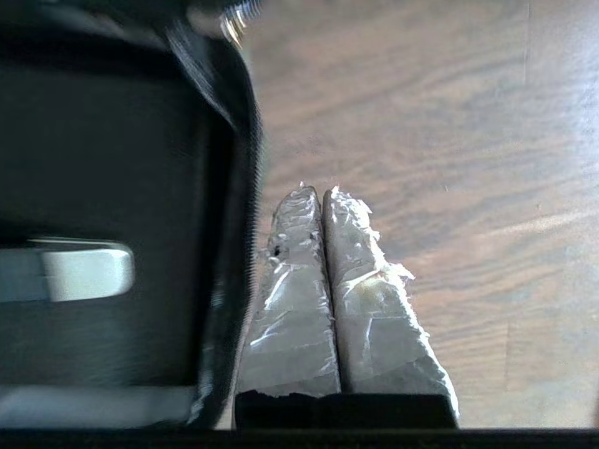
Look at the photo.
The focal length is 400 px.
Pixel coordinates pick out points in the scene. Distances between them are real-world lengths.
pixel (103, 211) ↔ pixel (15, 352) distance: 9.1 centimetres
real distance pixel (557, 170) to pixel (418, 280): 15.6 centimetres
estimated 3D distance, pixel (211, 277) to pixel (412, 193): 22.3 centimetres
